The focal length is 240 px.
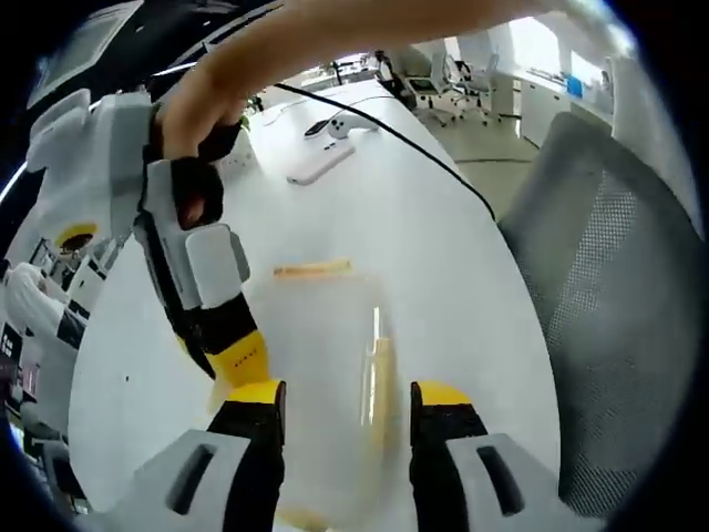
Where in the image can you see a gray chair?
(620, 310)

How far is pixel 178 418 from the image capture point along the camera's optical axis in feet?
0.616

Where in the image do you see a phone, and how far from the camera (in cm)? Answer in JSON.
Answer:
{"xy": [321, 164], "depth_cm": 41.6}

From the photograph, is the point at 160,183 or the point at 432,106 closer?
the point at 160,183

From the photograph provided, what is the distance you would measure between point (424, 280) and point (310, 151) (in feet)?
1.452

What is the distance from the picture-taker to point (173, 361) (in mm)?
239

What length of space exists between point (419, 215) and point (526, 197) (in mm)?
141

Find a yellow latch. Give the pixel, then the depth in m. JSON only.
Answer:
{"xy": [312, 268], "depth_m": 0.272}

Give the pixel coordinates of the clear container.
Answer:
(332, 377)

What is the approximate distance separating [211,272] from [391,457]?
0.581ft

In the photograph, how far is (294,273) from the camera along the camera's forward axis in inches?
10.86

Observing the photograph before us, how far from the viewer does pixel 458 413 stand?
72 millimetres

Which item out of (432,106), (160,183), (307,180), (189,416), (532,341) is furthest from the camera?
(432,106)

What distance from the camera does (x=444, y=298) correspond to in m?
0.211

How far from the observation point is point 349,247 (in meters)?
0.279

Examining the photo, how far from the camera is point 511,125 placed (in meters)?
2.060

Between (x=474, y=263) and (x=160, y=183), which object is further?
(x=474, y=263)

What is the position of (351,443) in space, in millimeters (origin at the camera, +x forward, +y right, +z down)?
(153, 1, 136)

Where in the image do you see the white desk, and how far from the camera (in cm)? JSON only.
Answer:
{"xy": [443, 222], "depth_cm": 26.8}

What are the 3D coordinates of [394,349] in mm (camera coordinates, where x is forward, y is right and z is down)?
(195, 38, 65)

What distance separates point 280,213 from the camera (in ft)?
1.190

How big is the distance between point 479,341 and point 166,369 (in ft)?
1.256

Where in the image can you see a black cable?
[399,136]
